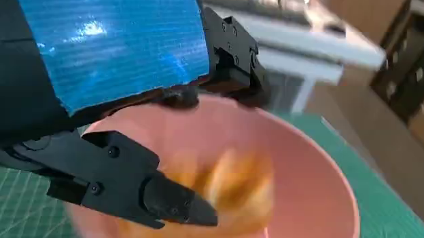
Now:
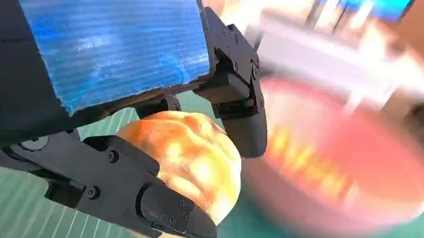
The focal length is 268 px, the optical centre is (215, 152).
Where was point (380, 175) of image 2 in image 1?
[309, 188]
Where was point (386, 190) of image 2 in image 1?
[316, 210]
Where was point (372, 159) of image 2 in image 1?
[300, 167]
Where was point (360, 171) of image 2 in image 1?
[288, 183]
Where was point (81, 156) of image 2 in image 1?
on the gripper
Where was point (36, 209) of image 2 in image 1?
out of view
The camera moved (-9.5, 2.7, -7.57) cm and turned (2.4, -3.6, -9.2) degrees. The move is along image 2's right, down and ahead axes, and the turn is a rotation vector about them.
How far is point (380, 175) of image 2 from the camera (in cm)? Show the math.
Same point in image 1: (309, 188)
Lens distortion: small
Without the rotation = (309, 188) rotated by (-2.4, 3.6, 9.2) degrees = (321, 217)
Parallax in x = 321 - 380 = -59 px
Pixels from centre = 321 - 215 = 106 px
Depth = (focal length * move right - pixels from centre * move ahead) / parallax = (268 * (-9.5) - 106 * (-7.57)) / (-59) = (-2546 - (-802.42)) / (-59) = -1743.58 / (-59) = 29.6 cm
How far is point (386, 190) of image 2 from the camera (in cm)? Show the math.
Same point in image 1: (316, 210)
Lens distortion: small
Without the rotation = (316, 210) rotated by (-2.4, 3.6, 9.2) degrees = (325, 241)
Parallax in x = 325 - 386 = -61 px
Pixels from centre = 325 - 215 = 110 px
Depth = (focal length * move right - pixels from centre * move ahead) / parallax = (268 * (-9.5) - 110 * (-7.57)) / (-61) = (-2546 - (-832.7)) / (-61) = -1713.3 / (-61) = 28.1 cm
